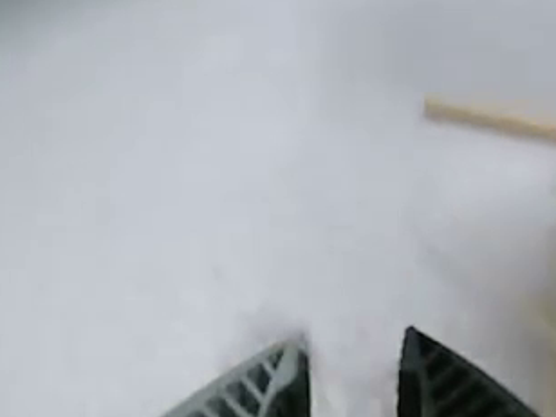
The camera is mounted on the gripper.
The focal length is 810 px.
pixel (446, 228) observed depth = 270 millimetres
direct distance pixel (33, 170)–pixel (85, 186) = 33 millimetres
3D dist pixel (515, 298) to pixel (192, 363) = 110 millimetres
